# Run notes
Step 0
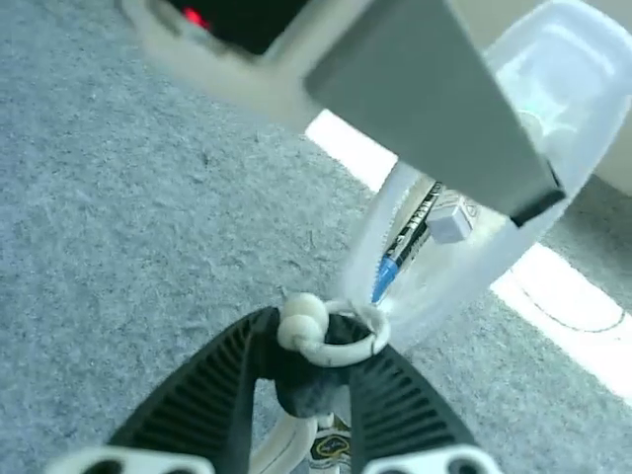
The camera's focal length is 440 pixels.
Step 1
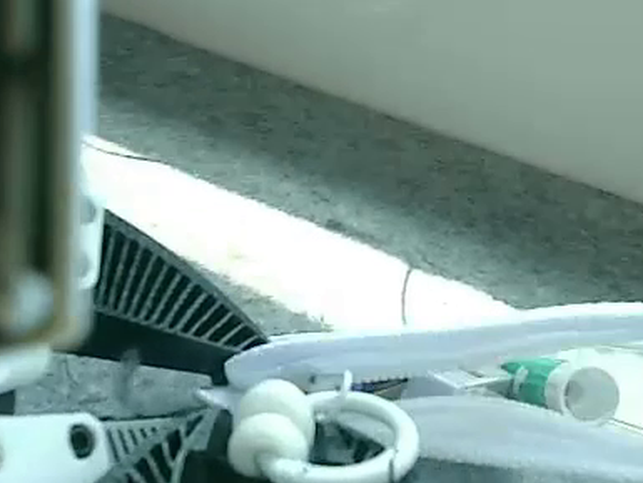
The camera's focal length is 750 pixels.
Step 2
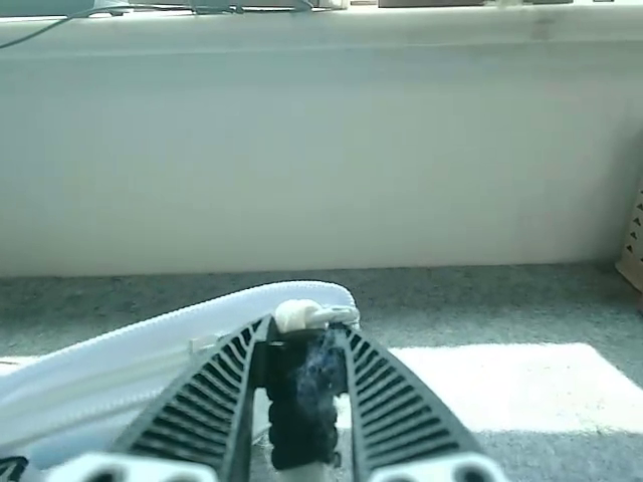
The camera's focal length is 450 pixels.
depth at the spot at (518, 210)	505 mm
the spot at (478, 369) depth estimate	383 mm
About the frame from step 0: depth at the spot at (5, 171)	317 mm
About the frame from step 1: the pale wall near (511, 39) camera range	475 mm
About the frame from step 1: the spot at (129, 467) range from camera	103 mm
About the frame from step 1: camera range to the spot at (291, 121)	510 mm
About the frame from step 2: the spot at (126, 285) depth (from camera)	528 mm
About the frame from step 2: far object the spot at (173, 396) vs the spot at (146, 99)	the spot at (146, 99)
